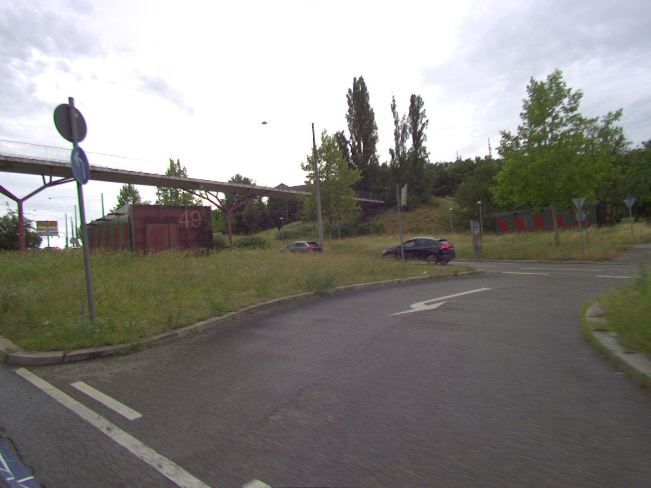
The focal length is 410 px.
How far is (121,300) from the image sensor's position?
29.2ft

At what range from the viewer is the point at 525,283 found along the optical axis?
12420 millimetres

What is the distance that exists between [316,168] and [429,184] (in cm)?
3293

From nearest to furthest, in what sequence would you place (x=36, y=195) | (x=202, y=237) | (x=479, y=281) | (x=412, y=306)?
(x=412, y=306), (x=479, y=281), (x=202, y=237), (x=36, y=195)

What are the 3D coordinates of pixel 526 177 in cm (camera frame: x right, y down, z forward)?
(1324, -427, 2719)

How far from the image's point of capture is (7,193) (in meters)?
30.9

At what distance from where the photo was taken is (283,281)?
41.5 ft

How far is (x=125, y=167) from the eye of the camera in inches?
1437

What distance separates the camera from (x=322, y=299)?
33.8 ft

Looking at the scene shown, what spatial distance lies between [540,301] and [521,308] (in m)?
1.05

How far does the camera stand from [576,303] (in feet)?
28.5

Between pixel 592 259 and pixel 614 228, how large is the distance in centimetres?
1699

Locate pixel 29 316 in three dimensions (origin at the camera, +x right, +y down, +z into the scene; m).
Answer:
(-5.61, 1.33, 7.53)

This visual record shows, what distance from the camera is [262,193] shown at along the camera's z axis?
49.3 metres

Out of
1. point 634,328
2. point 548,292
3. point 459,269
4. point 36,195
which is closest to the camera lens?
point 634,328

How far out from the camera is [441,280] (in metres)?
14.0

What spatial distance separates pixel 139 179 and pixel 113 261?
78.7 ft

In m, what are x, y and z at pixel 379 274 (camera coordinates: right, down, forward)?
(1.98, 1.09, 15.19)

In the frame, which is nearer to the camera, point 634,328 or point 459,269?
point 634,328

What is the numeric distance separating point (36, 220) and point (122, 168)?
19.8m

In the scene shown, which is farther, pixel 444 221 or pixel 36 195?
pixel 444 221

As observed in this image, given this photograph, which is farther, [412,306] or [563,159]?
[563,159]

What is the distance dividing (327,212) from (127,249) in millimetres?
21497
